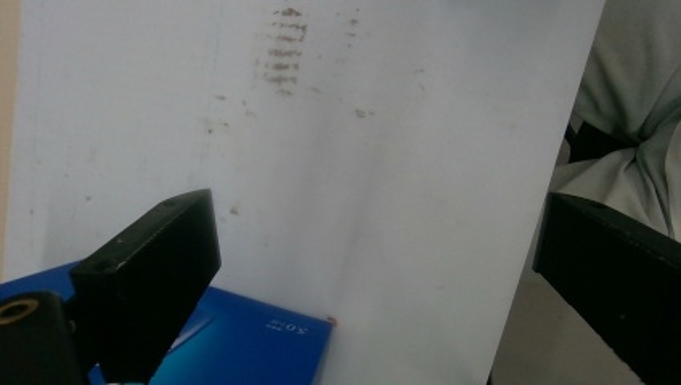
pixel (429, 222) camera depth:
0.293 m.
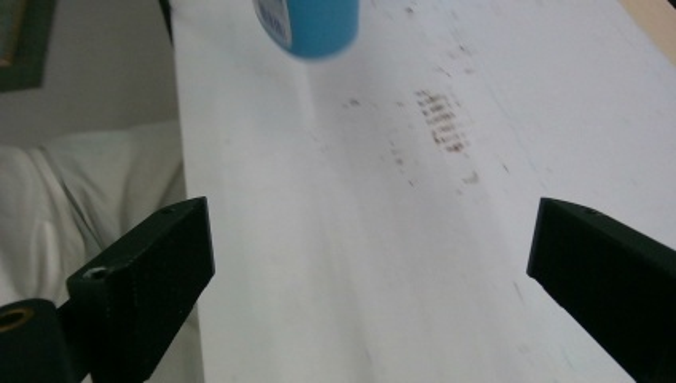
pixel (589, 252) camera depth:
0.078 m.
